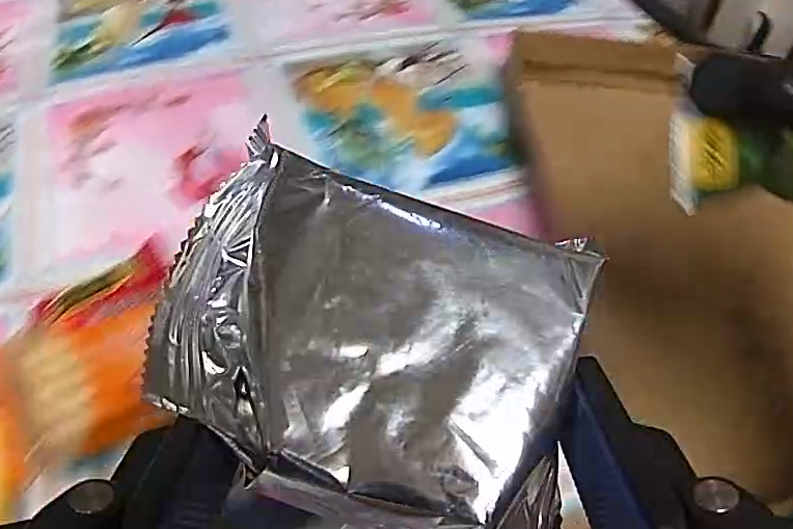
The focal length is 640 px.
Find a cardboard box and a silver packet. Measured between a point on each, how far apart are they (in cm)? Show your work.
Cardboard box: pixel (777, 335), depth ≈ 27.9 cm
Silver packet: pixel (380, 348), depth ≈ 10.2 cm
Offset in the image plane ≈ 19.8 cm
Depth offset = 27.9 - 10.2 = 17.7 cm
Distance = √(offset in the image plane² + depth offset²) = √(19.8² + 17.7²) = 26.6 cm
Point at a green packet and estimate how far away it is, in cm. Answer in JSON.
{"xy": [714, 156], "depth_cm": 15.1}
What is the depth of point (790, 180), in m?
0.15
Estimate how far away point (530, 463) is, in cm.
9.7
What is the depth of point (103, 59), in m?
0.37
